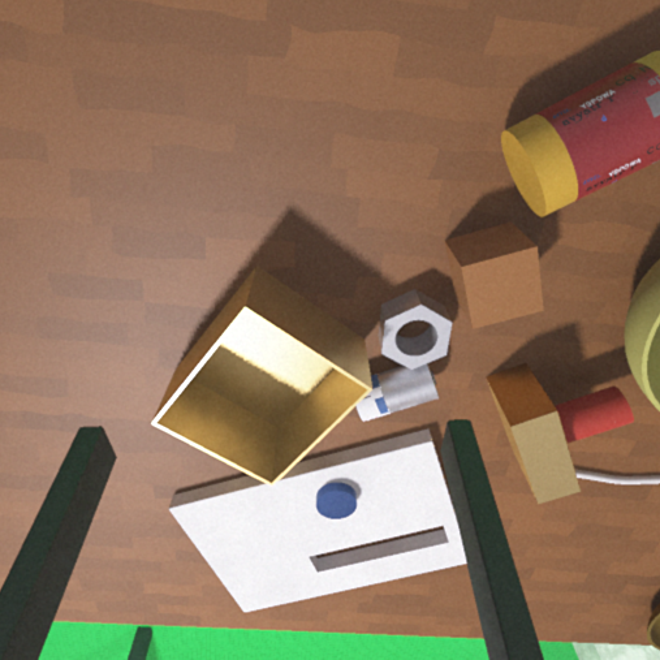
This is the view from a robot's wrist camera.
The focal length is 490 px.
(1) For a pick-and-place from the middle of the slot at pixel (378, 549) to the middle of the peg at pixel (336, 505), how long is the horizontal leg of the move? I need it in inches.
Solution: approximately 2.8 inches
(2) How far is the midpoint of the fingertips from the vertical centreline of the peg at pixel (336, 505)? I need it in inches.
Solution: approximately 8.8 inches
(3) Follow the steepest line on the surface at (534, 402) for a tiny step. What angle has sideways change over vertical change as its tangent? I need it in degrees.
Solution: approximately 0°
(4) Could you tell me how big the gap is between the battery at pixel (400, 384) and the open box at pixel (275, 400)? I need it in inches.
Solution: approximately 0.4 inches
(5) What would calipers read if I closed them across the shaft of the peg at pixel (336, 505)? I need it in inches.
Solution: approximately 1.2 inches
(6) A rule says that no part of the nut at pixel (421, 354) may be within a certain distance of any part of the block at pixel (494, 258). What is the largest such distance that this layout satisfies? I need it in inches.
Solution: approximately 0.3 inches
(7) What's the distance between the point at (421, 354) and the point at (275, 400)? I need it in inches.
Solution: approximately 4.1 inches
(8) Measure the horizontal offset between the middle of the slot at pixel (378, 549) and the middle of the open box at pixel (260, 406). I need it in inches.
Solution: approximately 7.6 inches
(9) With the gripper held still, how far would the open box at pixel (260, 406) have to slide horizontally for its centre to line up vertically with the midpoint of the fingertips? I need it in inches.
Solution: approximately 4.3 inches
